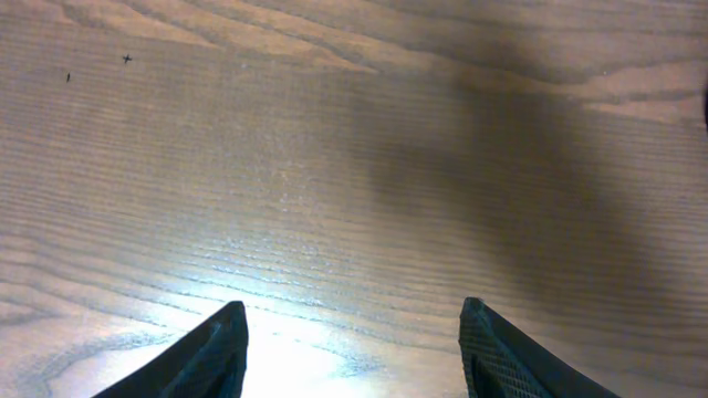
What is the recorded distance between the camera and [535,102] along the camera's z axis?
9.23 inches

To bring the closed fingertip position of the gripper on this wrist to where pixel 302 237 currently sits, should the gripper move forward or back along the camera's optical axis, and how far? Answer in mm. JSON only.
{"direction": "forward", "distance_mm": 125}

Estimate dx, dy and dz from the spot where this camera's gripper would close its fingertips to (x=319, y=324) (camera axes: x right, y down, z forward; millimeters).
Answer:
(-19, 41, 119)

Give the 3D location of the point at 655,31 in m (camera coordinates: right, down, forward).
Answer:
(0.208, -0.113, 0.243)

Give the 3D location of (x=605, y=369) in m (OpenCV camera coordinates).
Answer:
(0.155, 0.105, 0.216)

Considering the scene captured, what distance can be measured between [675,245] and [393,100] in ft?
0.664

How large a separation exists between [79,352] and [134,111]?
14.7 cm

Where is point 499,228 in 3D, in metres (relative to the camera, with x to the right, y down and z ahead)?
(0.093, 0.019, 0.224)

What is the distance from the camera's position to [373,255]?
0.220 m

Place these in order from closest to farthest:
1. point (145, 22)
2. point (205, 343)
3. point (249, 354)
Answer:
1. point (205, 343)
2. point (249, 354)
3. point (145, 22)

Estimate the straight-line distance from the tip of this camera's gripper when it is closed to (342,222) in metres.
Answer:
0.128

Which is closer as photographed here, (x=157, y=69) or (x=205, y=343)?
(x=205, y=343)

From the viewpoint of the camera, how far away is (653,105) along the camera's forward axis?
0.237 meters

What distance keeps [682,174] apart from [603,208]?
5.9 cm

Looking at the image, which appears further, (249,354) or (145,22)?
(145,22)

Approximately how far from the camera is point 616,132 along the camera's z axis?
23.4 centimetres

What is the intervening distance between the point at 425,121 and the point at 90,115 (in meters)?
0.212

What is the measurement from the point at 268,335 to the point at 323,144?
0.395 feet

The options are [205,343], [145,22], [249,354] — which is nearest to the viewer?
[205,343]

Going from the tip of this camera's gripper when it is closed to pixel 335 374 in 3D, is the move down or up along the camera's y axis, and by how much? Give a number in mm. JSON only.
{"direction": "down", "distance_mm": 69}

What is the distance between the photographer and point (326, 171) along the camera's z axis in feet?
0.737

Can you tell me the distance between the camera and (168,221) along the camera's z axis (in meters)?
0.218

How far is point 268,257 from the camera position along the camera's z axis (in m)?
0.217

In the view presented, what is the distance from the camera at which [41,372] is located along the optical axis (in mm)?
205

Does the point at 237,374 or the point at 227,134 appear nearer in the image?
the point at 237,374

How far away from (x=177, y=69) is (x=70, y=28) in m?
0.075

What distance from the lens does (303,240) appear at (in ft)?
0.720
